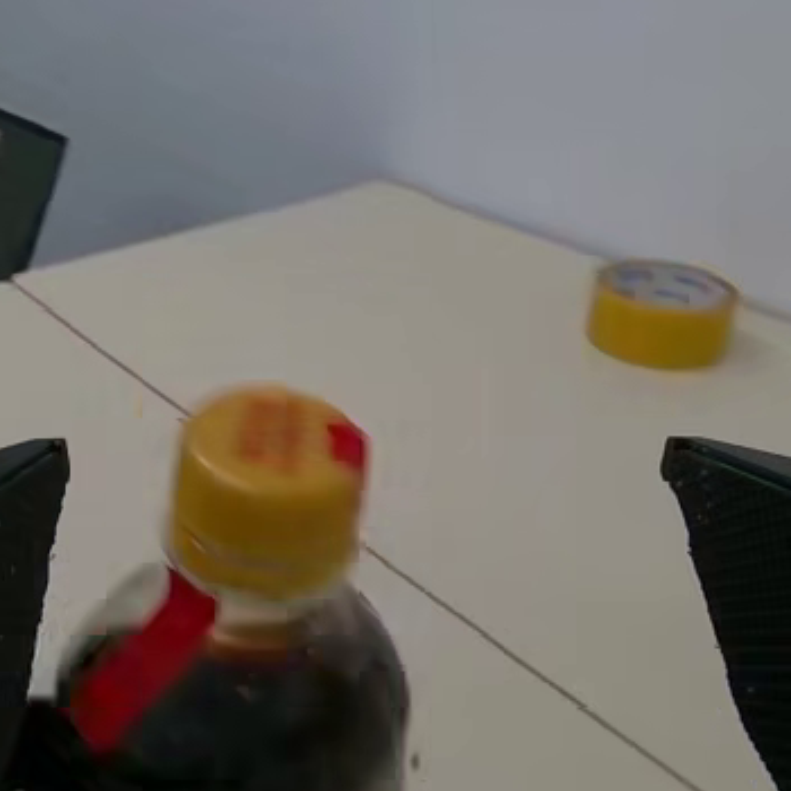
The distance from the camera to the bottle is twelve centimetres.
